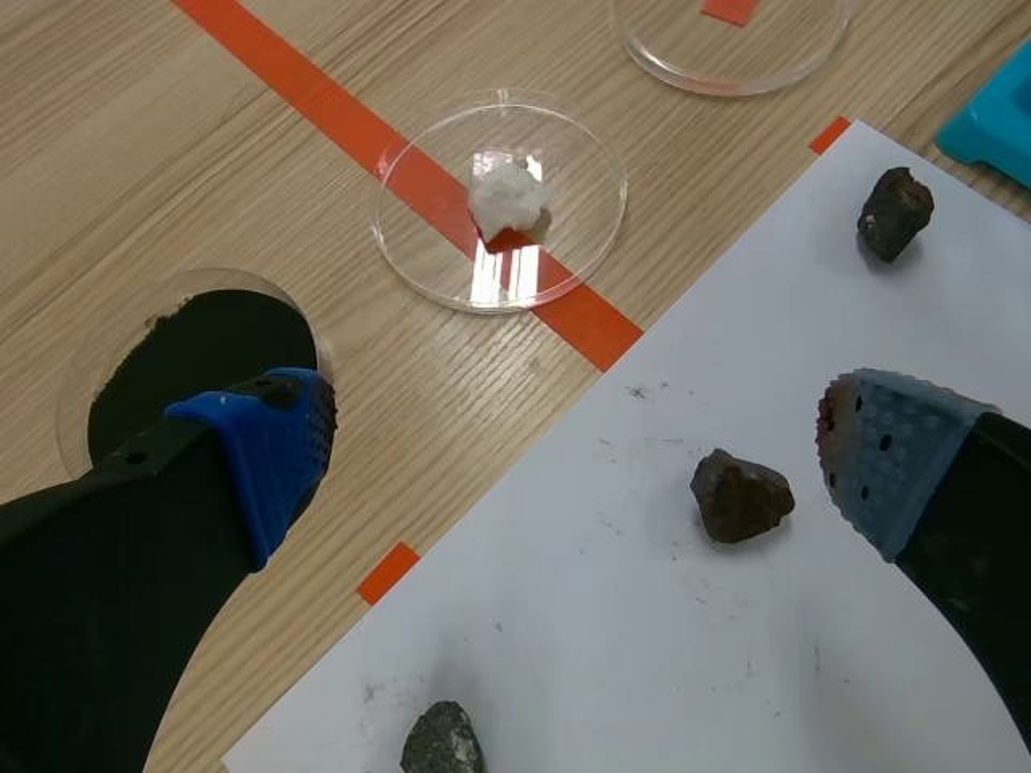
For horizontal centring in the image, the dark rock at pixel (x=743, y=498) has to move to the left.
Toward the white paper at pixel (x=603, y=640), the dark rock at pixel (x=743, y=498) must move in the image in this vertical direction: down.
